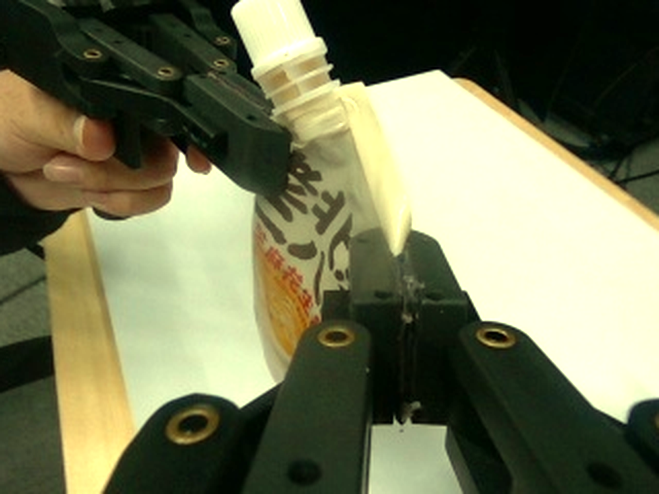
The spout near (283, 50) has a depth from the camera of 4.8 inches.
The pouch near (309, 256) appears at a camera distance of 5.7 inches.
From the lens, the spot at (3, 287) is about 50.1 inches away.
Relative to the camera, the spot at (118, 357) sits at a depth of 14.3 inches.
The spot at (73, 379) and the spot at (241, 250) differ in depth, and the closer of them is the spot at (73, 379).
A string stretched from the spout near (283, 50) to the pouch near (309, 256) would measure 2.4 inches.
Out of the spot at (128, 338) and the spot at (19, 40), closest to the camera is the spot at (19, 40).
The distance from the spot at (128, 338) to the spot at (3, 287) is 46.9 inches.
